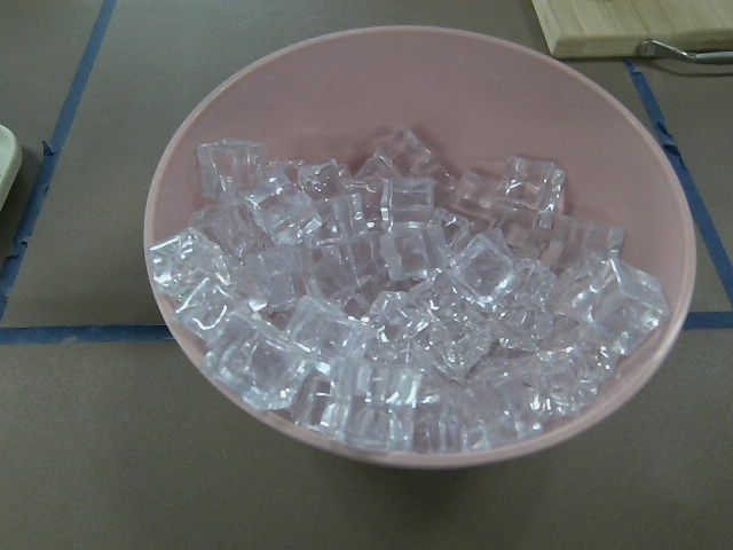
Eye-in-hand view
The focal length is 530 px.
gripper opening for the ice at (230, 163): 2.5 cm
